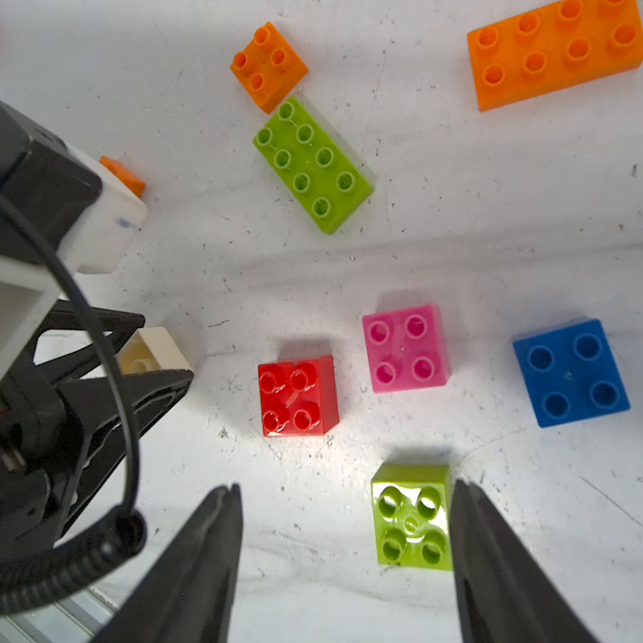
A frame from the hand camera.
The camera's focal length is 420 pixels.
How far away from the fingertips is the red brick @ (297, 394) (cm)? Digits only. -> 10.3
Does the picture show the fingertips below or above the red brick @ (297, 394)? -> Below.
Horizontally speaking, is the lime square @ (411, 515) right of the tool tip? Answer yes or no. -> Yes.
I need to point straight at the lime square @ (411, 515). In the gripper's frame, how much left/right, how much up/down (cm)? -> 2.6 right, then 7.3 down
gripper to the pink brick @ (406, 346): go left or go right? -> right
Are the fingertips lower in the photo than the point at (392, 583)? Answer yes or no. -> No.
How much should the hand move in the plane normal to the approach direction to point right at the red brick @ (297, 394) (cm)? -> 2.4 left, then 4.8 down
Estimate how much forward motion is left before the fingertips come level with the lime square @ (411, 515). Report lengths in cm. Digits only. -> 5.0
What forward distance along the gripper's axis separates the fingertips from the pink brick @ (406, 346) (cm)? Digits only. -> 8.3
